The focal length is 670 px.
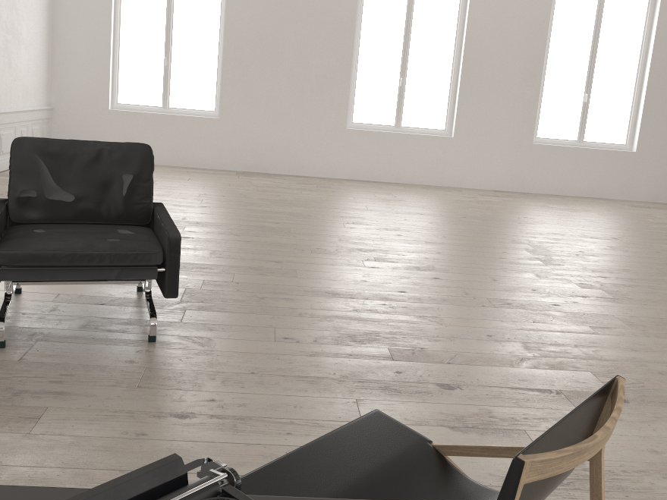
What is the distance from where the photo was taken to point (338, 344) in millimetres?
3753

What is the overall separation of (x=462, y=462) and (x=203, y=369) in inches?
51.1

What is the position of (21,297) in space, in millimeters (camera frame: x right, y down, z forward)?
(-1872, 287, 4000)

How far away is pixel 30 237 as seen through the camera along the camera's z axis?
3.34 metres

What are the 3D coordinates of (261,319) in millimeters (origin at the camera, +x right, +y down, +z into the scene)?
(-430, 414, 4018)

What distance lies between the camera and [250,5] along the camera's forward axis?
33.6 feet

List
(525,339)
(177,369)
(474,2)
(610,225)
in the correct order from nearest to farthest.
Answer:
(177,369) → (525,339) → (610,225) → (474,2)

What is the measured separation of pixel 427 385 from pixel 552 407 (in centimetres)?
58

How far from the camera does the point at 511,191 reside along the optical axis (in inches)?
444

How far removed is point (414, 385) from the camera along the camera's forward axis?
331 cm

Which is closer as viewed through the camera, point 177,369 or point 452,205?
point 177,369

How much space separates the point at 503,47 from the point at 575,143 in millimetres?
2084

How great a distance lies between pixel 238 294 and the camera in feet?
14.6

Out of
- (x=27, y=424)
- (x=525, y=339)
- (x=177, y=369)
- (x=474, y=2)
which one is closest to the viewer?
(x=27, y=424)

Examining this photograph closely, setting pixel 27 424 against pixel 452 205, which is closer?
pixel 27 424

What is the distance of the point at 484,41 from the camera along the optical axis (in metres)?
10.7

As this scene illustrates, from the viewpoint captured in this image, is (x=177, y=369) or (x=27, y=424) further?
(x=177, y=369)

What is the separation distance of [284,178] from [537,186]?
14.1ft

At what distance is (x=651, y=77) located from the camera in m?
11.1

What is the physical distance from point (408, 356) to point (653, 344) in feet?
5.52

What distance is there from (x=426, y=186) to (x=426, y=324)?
276 inches

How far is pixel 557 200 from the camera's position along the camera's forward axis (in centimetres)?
1064

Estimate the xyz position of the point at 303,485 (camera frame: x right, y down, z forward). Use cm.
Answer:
(-8, 58, 170)
